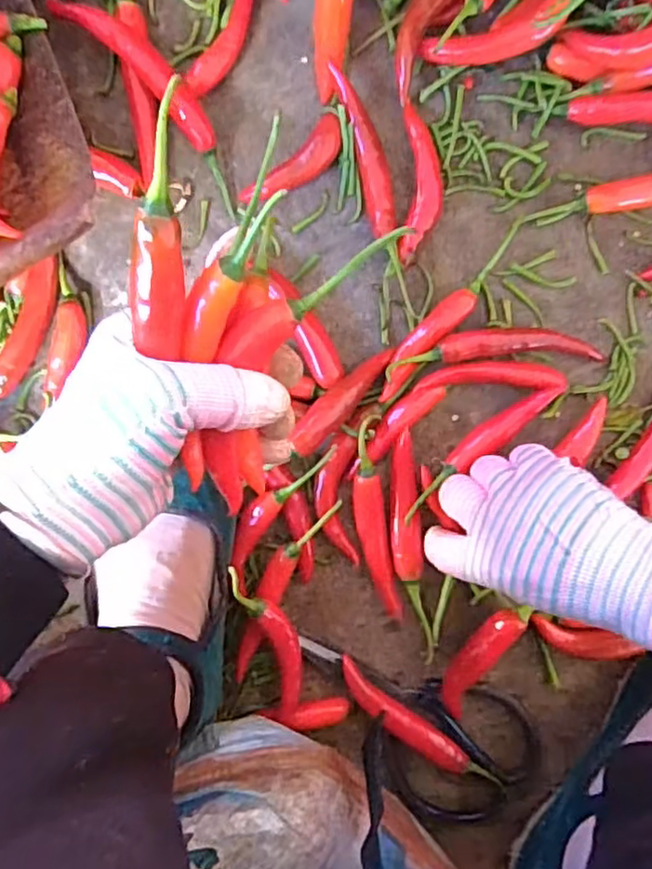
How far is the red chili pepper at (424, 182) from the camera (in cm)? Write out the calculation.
Endpoints: (410, 102), (405, 262)
Actual size ≈ 10.0 cm
Size in the image = √((410 − 405)² + (262 − 102)²) = 160 px
Focal length ≈ 650 px
Depth = focal length × actual size ÷ size in the image = 650 × 10.0 ÷ 160 = 40.6 cm
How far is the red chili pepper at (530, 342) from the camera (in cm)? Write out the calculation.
Endpoints: (436, 346), (588, 343)
Actual size ≈ 9.6 cm
Size in the image = √((588 − 436)² + (346 − 343)²) = 152 px
Depth = focal length × actual size ÷ size in the image = 650 × 9.6 ÷ 152 = 41.1 cm
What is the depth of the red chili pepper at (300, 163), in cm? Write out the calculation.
Endpoints: (338, 118), (264, 199)
Actual size ≈ 6.7 cm
Size in the image = √((338 − 264)² + (199 − 118)²) = 110 px
Depth = focal length × actual size ÷ size in the image = 650 × 6.7 ÷ 110 = 39.6 cm
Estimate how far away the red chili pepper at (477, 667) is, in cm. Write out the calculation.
Endpoints: (525, 608), (447, 711)
Actual size ≈ 8.5 cm
Size in the image = √((525 − 447)² + (711 − 608)²) = 129 px
Depth = focal length × actual size ÷ size in the image = 650 × 8.5 ÷ 129 = 42.8 cm
